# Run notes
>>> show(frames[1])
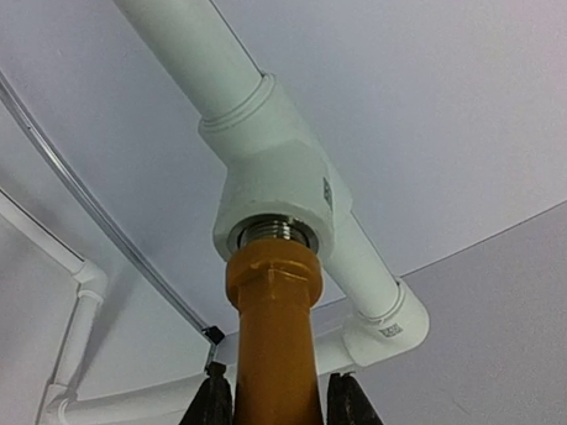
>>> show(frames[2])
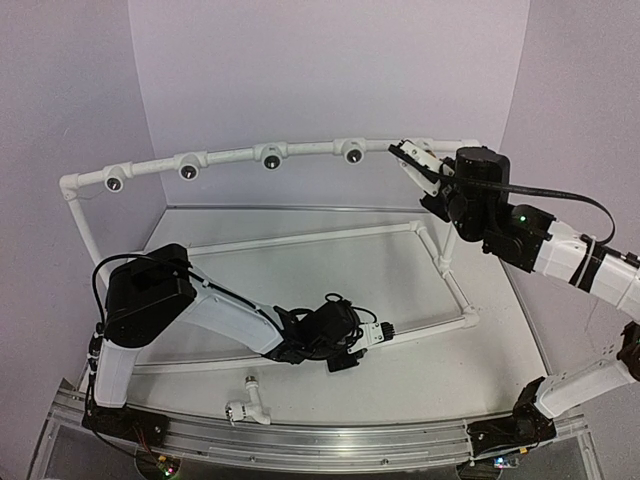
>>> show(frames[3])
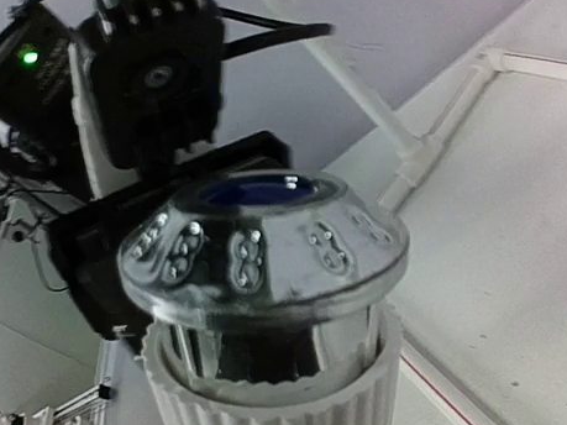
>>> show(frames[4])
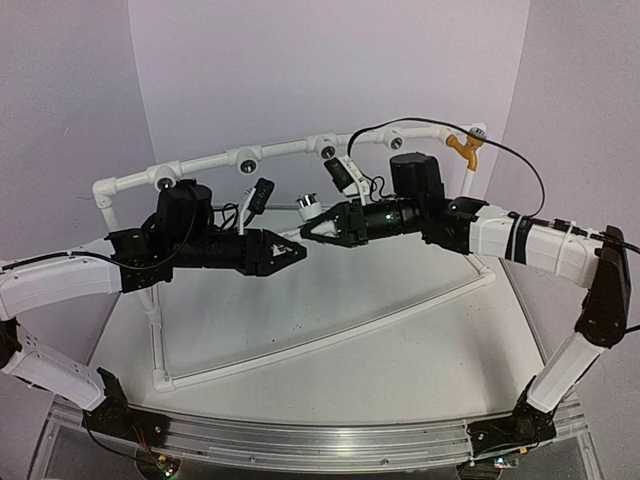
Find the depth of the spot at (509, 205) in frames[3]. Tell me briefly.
I'd estimate 427 mm.
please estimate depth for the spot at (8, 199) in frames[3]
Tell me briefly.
Roughly 659 mm.
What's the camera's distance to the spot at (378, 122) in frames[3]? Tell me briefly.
The depth is 484 mm.
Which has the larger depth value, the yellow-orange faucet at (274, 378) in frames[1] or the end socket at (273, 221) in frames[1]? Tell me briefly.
Farther: the end socket
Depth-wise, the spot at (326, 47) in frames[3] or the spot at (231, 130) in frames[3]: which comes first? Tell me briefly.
I'd say the spot at (326, 47) in frames[3].
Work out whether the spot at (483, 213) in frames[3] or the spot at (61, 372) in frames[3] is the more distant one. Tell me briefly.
I think the spot at (61, 372) in frames[3].
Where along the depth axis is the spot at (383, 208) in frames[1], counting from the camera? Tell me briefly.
The camera is 574 mm from the spot at (383, 208) in frames[1].
